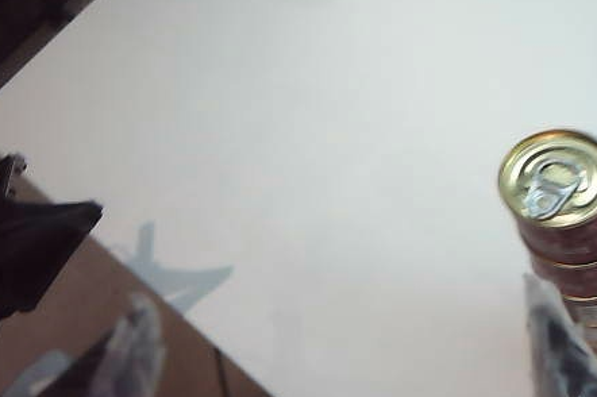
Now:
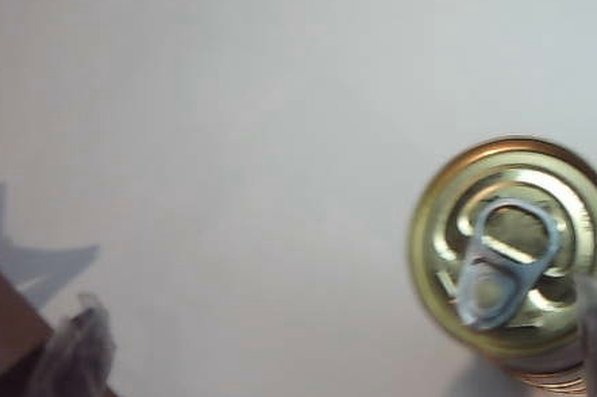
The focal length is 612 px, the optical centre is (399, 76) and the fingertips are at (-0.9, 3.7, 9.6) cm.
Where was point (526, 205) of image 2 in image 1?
[563, 162]
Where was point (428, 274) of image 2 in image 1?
[511, 194]
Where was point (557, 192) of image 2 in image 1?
[581, 157]
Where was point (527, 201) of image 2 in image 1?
[564, 160]
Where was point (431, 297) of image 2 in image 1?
[512, 206]
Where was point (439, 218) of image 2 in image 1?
[515, 169]
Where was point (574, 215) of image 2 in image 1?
[590, 167]
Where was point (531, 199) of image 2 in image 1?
[566, 159]
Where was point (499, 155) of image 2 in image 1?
[548, 140]
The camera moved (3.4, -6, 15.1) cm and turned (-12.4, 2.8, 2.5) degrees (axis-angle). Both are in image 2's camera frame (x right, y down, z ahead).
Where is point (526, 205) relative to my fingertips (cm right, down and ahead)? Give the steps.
In image 1: (563, 162)
Lens distortion: small
With the camera's turn undone = (563, 162) rotated by (12.4, -2.8, -2.5) degrees = (531, 22)
Shift in y = 22 - 205 = -183 px
Pixels from centre = 22 - 76 = -54 px
Depth = (focal length · move down - pixels from centre · move ahead) / shift = (612 · (-6) - (-54) · 15.1) / (-183) = (-3672 - (-815.4)) / (-183) = -2856.6 / (-183) = 15.6 cm
Right of the camera = (x - centre x) · depth / focal length = (526 - 399) · 15.6 / 612 = 3.2 cm
Down from the camera = (y - centre y) · depth / focal length = (205 - 76) · 15.6 / 612 = 3.3 cm
From the fingertips = (right, down, depth) - fingertips = (3.2, 3.3, 15.6) - (-0.9, 3.7, 9.6) = (4.1, -0.4, 6.0) cm
If I closed now, would that point be between the fingertips? no
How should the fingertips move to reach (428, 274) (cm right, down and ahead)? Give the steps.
In image 1: (511, 194)
Lens distortion: small
With the camera's turn undone = (511, 194) rotated by (12.4, -2.8, -2.5) degrees = (481, 56)
Shift in y = 56 - 274 = -218 px
Pixels from centre = 56 - 76 = -20 px
Depth = (focal length · move down - pixels from centre · move ahead) / shift = (612 · (-6) - (-20) · 15.1) / (-218) = (-3672 - (-302)) / (-218) = -3370 / (-218) = 15.5 cm
Right of the camera = (x - centre x) · depth / focal length = (428 - 399) · 15.5 / 612 = 0.7 cm
Down from the camera = (y - centre y) · depth / focal length = (274 - 76) · 15.5 / 612 = 5.0 cm
From the fingertips = (right, down, depth) - fingertips = (0.7, 5.0, 15.5) - (-0.9, 3.7, 9.6) = (1.6, 1.3, 5.9) cm
If I closed now, would that point be between the fingertips? no
